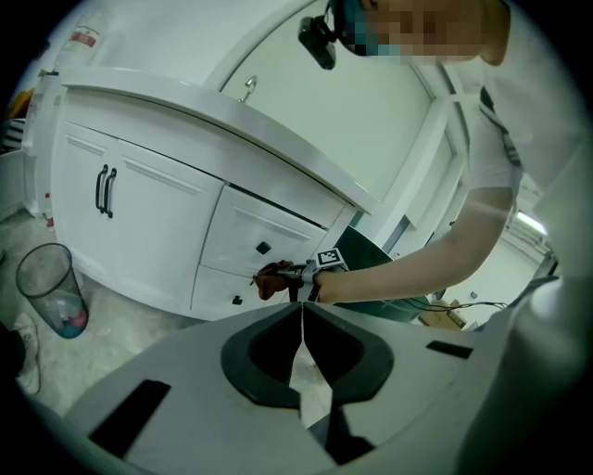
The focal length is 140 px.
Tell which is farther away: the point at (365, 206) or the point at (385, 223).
Looks like the point at (385, 223).

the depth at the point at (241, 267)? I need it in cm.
It's roughly 36.7 centimetres from the lens.

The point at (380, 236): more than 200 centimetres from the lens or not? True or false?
false

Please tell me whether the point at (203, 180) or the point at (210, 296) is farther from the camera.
The point at (210, 296) is further.

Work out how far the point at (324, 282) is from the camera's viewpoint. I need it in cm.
About 31.4 centimetres.

